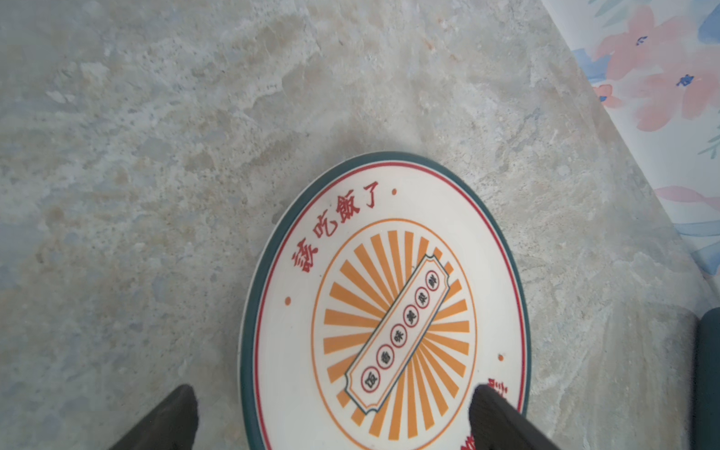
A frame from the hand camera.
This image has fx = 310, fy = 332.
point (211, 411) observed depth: 11.5 centimetres
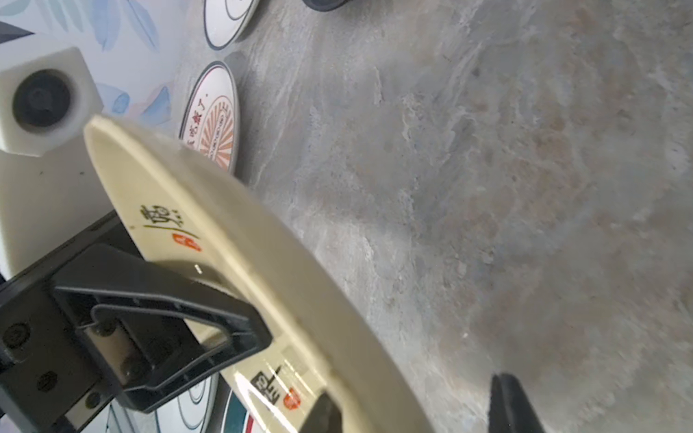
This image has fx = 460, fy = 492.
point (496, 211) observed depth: 20.4 centimetres
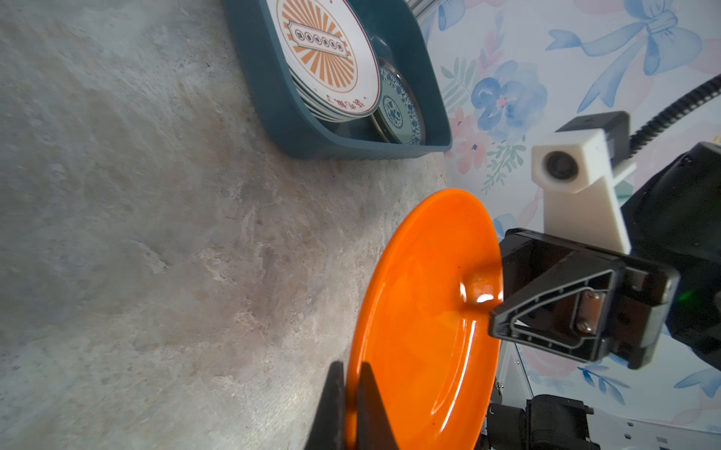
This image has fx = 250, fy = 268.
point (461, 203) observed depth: 13.7 centimetres
